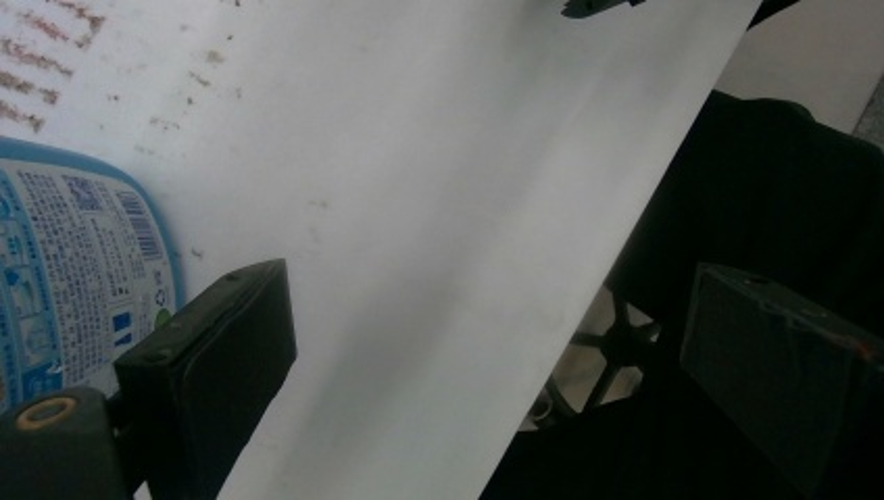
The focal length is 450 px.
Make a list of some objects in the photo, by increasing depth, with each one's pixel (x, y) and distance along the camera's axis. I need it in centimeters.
1. blue plastic bottle: [88, 267], 11.9 cm
2. black office chair: [764, 188], 29.0 cm
3. black office chair: [626, 344], 69.8 cm

